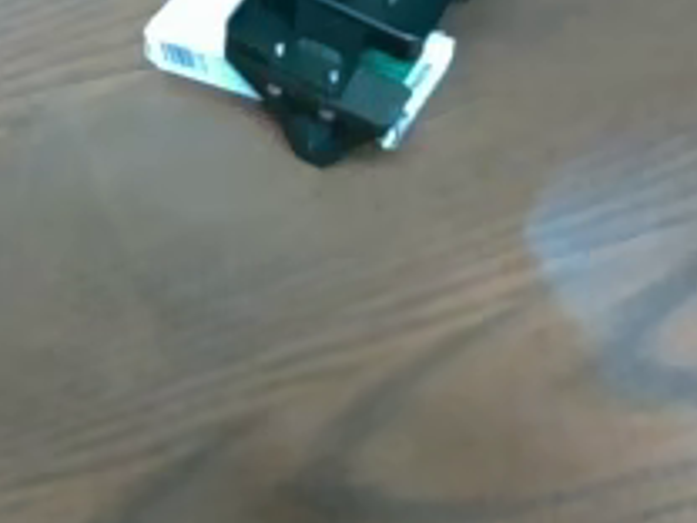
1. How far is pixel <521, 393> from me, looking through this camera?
about 389 mm
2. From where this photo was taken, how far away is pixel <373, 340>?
about 406 mm
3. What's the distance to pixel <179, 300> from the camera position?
about 427 mm
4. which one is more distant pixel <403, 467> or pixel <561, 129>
pixel <561, 129>
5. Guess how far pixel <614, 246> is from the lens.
about 414 mm
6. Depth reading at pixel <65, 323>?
about 429 mm
